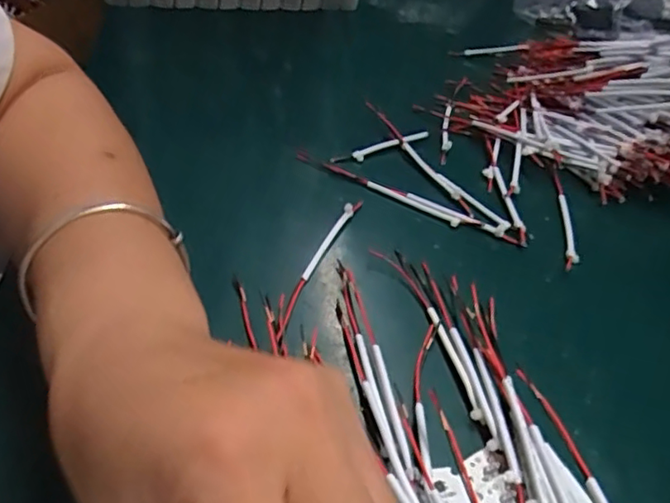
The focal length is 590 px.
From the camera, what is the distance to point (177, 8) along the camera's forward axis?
67.2 centimetres

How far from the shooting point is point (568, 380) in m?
0.324

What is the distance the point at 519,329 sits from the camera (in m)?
0.354

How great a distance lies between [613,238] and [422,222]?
156 millimetres

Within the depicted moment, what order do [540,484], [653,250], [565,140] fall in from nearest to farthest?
[540,484]
[653,250]
[565,140]

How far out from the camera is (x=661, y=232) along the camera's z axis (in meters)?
0.457

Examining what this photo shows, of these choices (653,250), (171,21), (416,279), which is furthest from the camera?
(171,21)

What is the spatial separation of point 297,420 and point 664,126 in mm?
433

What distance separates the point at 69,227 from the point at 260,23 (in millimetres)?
523

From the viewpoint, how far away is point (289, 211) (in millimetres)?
425

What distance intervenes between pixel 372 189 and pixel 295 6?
37.8 centimetres

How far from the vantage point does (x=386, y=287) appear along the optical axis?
0.372 metres

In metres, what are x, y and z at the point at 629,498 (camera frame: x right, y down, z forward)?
(0.136, 0.114, 0.273)

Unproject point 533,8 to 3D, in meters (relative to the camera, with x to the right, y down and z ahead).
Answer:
(0.246, -0.302, 0.734)

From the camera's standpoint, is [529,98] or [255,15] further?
[255,15]

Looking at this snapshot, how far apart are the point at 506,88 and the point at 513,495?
40.6 cm

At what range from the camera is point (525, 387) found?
28.7 cm

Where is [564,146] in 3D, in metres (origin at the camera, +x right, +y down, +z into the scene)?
(0.189, -0.086, 0.486)

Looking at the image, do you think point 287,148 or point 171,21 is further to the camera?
point 171,21

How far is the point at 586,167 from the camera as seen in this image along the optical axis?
470 millimetres

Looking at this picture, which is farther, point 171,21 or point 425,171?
point 171,21

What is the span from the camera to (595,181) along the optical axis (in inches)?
18.69

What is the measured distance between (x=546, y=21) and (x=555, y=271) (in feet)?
1.535
